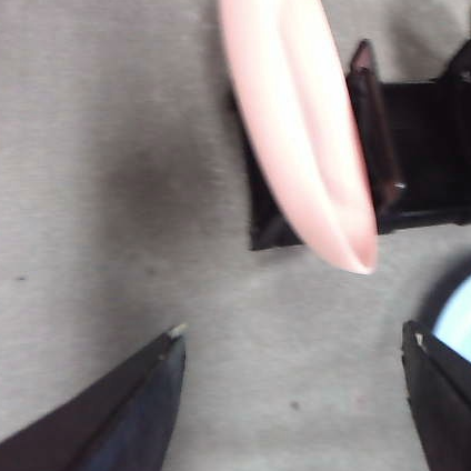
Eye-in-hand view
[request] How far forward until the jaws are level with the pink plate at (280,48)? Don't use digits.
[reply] Eight centimetres
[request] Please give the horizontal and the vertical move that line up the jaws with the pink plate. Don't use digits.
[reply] One centimetre left, six centimetres up
